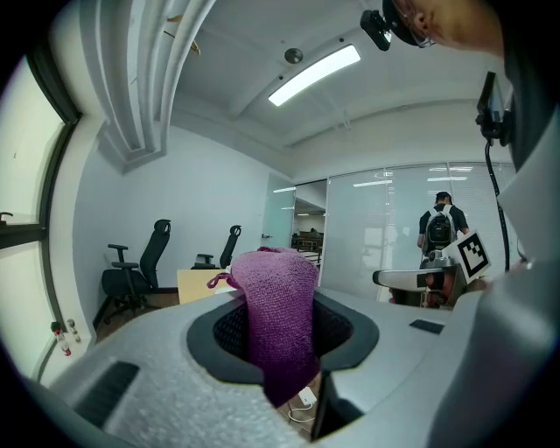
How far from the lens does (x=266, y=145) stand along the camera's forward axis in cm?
274.6

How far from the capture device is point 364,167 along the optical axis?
212.1 cm

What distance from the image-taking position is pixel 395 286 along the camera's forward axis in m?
0.15

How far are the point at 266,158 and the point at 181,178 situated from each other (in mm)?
1760

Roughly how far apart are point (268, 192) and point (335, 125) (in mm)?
2024

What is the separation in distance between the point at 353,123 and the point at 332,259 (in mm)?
2896

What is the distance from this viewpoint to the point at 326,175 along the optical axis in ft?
8.69

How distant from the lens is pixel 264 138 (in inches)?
106.68

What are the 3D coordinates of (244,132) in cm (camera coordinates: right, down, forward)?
(-72.3, -184.0, 237.4)

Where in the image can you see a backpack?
(437, 229)

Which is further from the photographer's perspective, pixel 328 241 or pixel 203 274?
pixel 328 241

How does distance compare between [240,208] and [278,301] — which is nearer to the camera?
[278,301]

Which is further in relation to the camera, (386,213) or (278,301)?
(386,213)

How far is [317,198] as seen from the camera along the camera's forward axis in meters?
3.17

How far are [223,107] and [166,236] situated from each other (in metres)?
2.58

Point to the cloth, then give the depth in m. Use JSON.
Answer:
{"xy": [281, 315], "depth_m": 0.071}

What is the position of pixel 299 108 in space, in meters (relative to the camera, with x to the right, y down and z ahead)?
(0.393, -2.244, 2.116)

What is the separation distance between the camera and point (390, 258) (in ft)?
5.61

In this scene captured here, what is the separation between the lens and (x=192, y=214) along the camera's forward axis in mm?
1775
